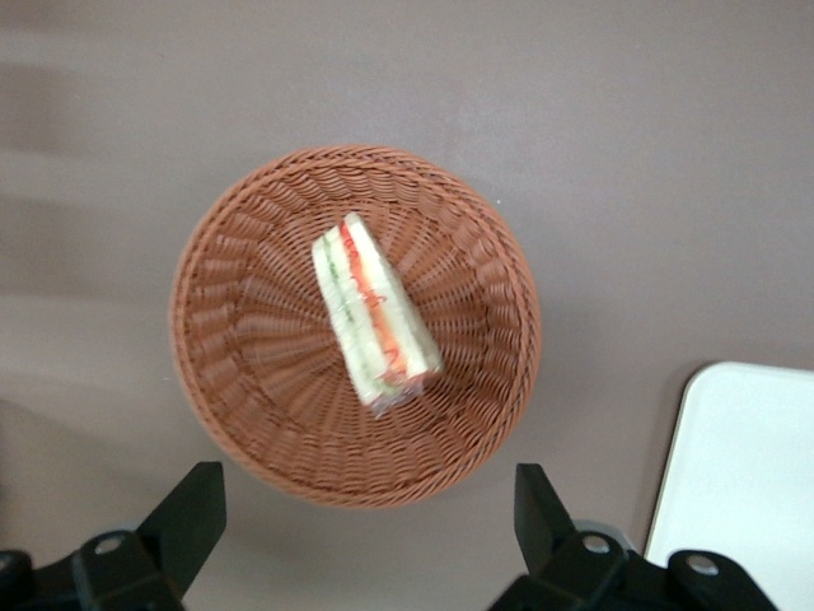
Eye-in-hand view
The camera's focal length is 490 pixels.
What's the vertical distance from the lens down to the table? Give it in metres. The camera is at 0.427 metres.
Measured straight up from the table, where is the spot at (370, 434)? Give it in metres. Its height is 0.015 metres.
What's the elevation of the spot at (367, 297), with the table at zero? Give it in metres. Its height is 0.091 metres.
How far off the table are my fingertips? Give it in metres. I'd estimate 0.278 metres.
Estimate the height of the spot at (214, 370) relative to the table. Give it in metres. Its height is 0.036 metres.
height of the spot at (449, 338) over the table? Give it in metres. It's 0.017 metres up.
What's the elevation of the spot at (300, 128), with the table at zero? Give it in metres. It's 0.000 metres up.
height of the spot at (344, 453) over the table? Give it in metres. Its height is 0.021 metres.
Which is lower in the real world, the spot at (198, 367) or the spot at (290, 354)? The spot at (290, 354) is lower.
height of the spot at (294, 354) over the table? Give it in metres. Its height is 0.015 metres.
